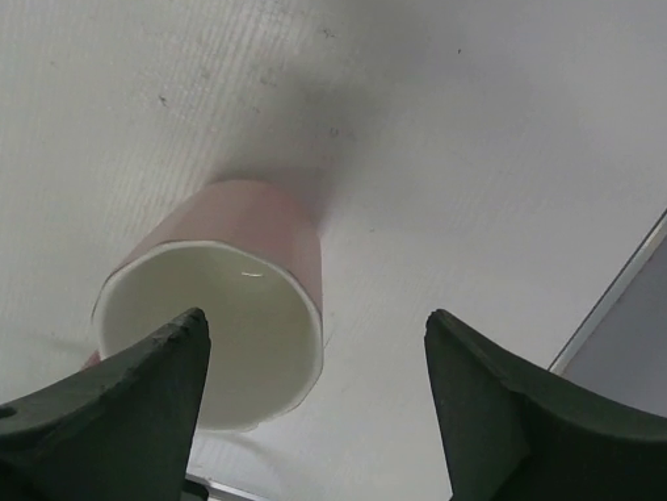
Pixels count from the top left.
Q: With a tolerance of 2 centimetres, is the gripper pointed at the pink cup at (243, 221)?
A. Yes
B. No
A: B. No
Q: Tell me the distance from the viewpoint to the pink cup at (243, 221).
A. 8.7 centimetres
B. 19.4 centimetres
C. 13.0 centimetres
A: B. 19.4 centimetres
